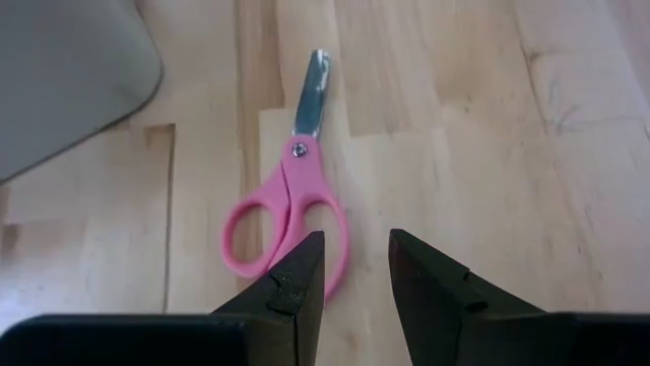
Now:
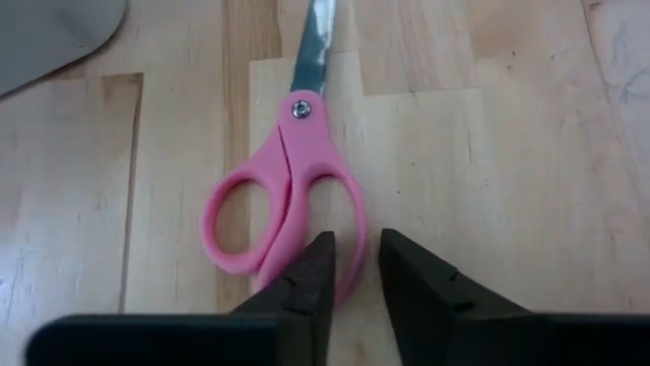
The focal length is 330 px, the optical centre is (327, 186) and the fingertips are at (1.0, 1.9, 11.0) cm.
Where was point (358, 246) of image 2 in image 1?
[341, 257]
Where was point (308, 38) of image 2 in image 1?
[305, 93]
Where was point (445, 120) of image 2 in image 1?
[415, 153]
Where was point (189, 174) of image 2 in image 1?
[212, 202]
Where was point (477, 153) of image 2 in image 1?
[440, 178]
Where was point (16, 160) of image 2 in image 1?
[82, 197]
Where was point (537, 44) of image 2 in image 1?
[488, 91]
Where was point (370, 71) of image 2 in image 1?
[355, 117]
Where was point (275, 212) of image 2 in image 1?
[277, 231]
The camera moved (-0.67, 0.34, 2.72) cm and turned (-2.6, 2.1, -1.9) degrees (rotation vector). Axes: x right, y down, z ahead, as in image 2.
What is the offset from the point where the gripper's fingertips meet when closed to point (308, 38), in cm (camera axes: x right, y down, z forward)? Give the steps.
In image 1: (305, 93)
Lens distortion: small
Without the rotation = (305, 93) rotated by (2.6, -2.1, 1.9) degrees = (296, 75)
Shift in y = 75 - 38 = 37 px
Pixels from centre = 75 - 186 = -111 px
Depth = (focal length · move down - pixels from centre · move ahead) / shift = (330 · 0.34 - (-111) · 2.72) / 37 = (112.2 - (-301.92)) / 37 = 414.12 / 37 = 11.2 cm
Right of the camera = (x - centre x) · depth / focal length = (308 - 327) · 11.2 / 330 = -0.6 cm
Down from the camera = (y - centre y) · depth / focal length = (38 - 186) · 11.2 / 330 = -5.0 cm
From the fingertips = (right, down, depth) - fingertips = (-0.6, -5.0, 11.2) - (1.0, 1.9, 11.0) = (-1.6, -6.9, 0.2) cm
Between the fingers? no
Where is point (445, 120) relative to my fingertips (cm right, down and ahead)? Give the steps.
In image 1: (415, 153)
Lens distortion: small
Without the rotation = (415, 153) rotated by (2.6, -2.1, 1.9) degrees = (404, 141)
Shift in x = 404 - 445 = -41 px
Pixels from centre = 404 - 327 = 77 px
Depth = (focal length · move right - pixels from centre · move ahead) / shift = (330 · (-0.67) - 77 · 2.72) / (-41) = (-221.1 - 209.44) / (-41) = -430.54 / (-41) = 10.5 cm
Right of the camera = (x - centre x) · depth / focal length = (445 - 327) · 10.5 / 330 = 3.8 cm
Down from the camera = (y - centre y) · depth / focal length = (120 - 186) · 10.5 / 330 = -2.1 cm
From the fingertips = (right, down, depth) - fingertips = (3.8, -2.1, 10.5) - (1.0, 1.9, 11.0) = (2.8, -4.0, -0.5) cm
Between the fingers? no
